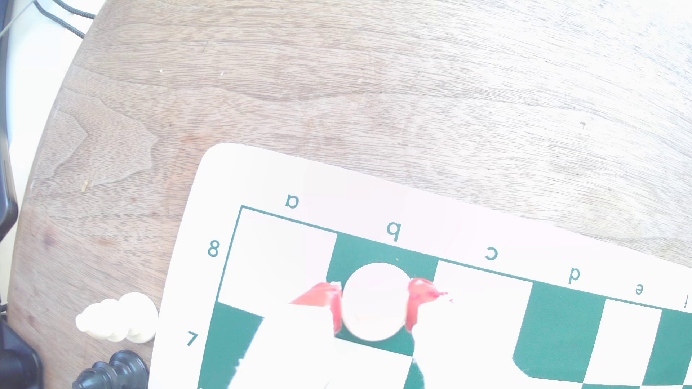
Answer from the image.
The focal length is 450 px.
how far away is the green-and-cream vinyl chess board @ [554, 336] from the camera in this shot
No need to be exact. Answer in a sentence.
The green-and-cream vinyl chess board @ [554, 336] has a depth from the camera of 15 cm.
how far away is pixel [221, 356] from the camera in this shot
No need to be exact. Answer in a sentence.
Pixel [221, 356] has a depth from the camera of 15 cm.
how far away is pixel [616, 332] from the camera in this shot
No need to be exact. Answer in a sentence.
Pixel [616, 332] has a depth from the camera of 15 cm.
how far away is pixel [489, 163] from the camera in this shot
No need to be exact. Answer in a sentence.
Pixel [489, 163] has a depth from the camera of 16 cm.
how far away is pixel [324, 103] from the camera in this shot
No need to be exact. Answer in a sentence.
Pixel [324, 103] has a depth from the camera of 17 cm.
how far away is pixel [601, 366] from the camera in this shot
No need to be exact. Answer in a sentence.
Pixel [601, 366] has a depth from the camera of 15 cm.
